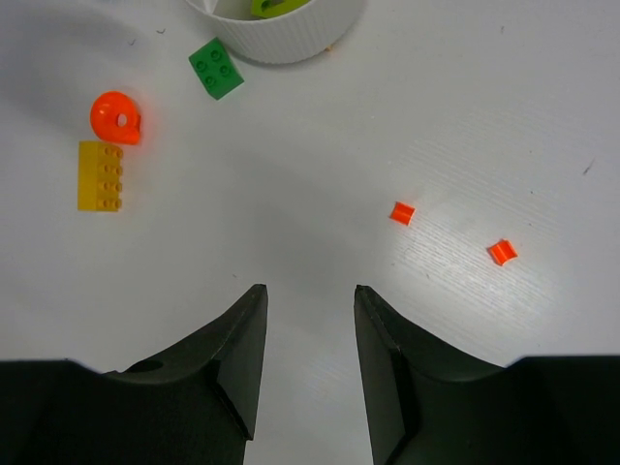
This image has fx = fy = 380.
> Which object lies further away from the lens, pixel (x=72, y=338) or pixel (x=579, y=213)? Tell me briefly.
Between pixel (x=72, y=338) and pixel (x=579, y=213), the one lying at greater depth is pixel (x=72, y=338).
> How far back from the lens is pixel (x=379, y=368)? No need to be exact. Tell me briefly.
The range from the camera to pixel (x=379, y=368) is 4in.
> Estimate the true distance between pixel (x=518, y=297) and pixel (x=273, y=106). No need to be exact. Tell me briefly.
Pixel (x=518, y=297) and pixel (x=273, y=106) sit about 11in from each other.
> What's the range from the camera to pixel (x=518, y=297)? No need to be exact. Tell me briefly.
From the viewpoint of this photo, pixel (x=518, y=297) is 12in away.
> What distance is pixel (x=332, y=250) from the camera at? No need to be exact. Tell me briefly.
In this image, the depth of pixel (x=332, y=250) is roughly 13in.
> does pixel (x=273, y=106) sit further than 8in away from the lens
Yes
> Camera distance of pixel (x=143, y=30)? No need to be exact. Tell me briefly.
The z-distance from the camera to pixel (x=143, y=30) is 14in.
